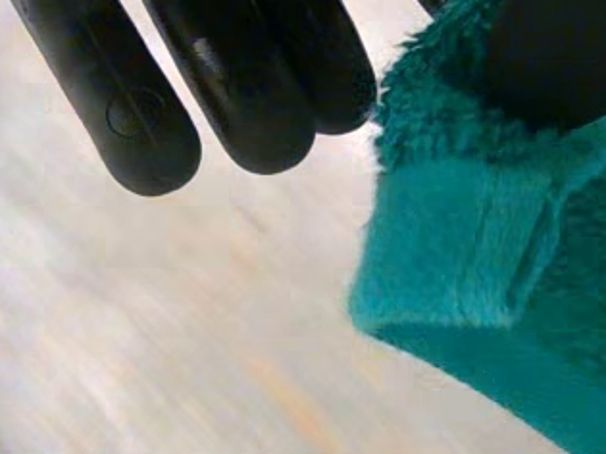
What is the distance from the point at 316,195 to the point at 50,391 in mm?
274

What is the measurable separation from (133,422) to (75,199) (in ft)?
0.722

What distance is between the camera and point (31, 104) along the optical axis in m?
0.777

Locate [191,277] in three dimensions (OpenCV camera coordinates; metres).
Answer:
(-0.090, 0.041, 0.631)

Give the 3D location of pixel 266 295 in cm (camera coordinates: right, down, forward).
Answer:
(-2.7, 5.3, 59.8)

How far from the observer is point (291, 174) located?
62.7cm

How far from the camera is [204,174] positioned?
0.662 metres

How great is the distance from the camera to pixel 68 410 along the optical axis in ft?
2.077

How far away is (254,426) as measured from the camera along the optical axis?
1.852ft

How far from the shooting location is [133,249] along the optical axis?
26.15 inches

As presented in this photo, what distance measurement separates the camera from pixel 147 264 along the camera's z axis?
0.653m

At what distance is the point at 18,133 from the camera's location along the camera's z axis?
2.525 feet

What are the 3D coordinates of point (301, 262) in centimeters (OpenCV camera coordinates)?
(-0.1, 2.7, 59.5)

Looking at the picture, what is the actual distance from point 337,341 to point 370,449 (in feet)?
0.263

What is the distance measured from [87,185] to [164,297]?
0.150m

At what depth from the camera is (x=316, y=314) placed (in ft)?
1.888

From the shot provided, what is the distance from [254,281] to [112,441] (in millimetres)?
165
